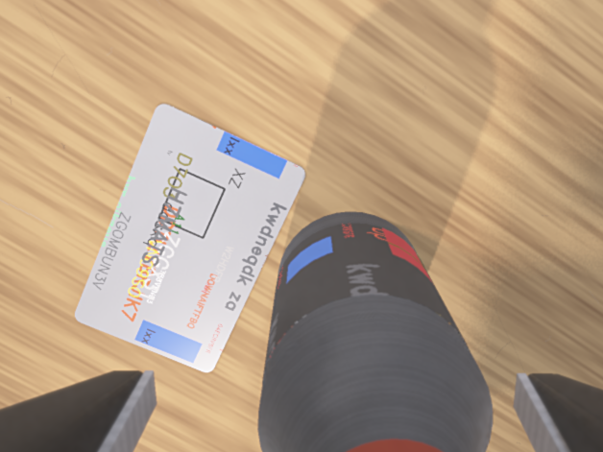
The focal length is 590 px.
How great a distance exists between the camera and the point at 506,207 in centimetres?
20.4

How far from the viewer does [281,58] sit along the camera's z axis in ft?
0.63

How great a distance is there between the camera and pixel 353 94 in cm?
19.4

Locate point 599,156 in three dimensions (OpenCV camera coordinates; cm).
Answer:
(10.2, -2.4, 19.9)

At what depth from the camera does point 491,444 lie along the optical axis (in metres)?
0.23

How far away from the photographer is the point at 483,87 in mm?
193

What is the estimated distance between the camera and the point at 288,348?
12.7cm

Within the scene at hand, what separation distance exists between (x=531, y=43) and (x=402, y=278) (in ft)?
0.32

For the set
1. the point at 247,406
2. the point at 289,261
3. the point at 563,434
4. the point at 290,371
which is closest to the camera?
the point at 563,434

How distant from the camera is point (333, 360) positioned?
0.12 m

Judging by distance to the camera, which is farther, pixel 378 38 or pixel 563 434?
pixel 378 38

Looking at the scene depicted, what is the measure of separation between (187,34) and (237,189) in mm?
53

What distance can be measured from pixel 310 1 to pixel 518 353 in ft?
0.48

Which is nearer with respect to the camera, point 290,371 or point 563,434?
point 563,434

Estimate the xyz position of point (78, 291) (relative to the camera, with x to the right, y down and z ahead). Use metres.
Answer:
(-0.080, 0.023, 0.215)

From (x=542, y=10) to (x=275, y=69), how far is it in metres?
0.09

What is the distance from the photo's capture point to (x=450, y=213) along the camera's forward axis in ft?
0.67
